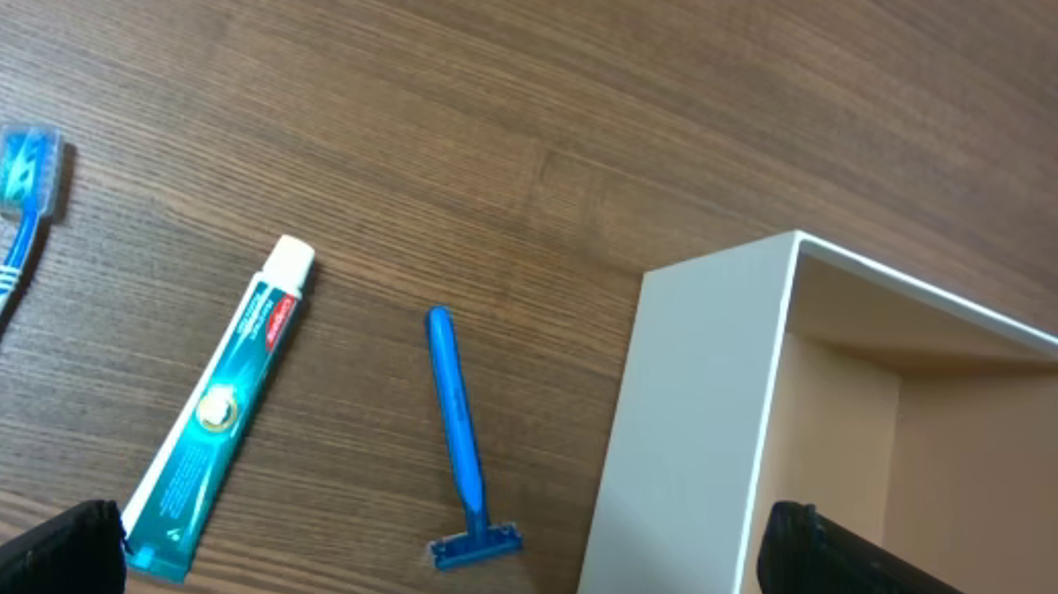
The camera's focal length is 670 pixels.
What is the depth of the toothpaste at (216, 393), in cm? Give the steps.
Real size ≈ 14.1 cm
Endpoints: (143, 569), (281, 238)
Size in the image = √((281 - 143)² + (569 - 238)²) = 359 px
Depth = focal length · real size / size in the image = 670 · 14.1 / 359 = 26.3 cm
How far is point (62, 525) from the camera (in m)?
0.082
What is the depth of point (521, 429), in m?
0.314
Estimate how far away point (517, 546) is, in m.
0.298
